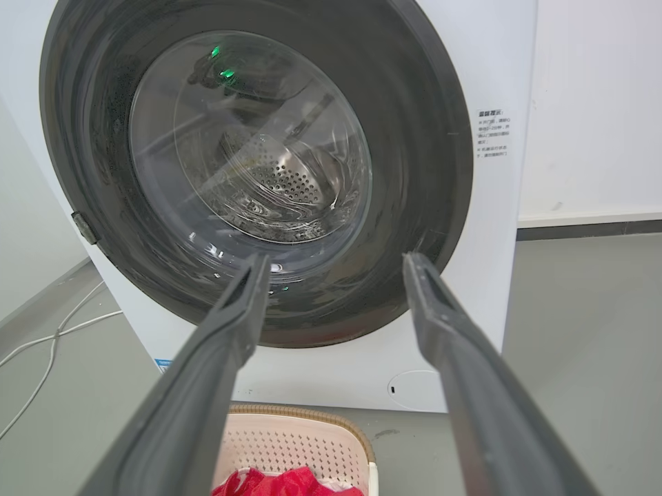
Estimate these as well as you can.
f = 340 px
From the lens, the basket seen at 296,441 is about 531 millimeters away.
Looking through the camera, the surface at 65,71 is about 352 millimeters away.
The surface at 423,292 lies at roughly 94 millimeters from the camera.
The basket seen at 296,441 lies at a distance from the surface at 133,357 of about 599 millimeters.
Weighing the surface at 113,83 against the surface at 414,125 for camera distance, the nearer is the surface at 414,125.
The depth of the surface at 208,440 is 68 millimeters.
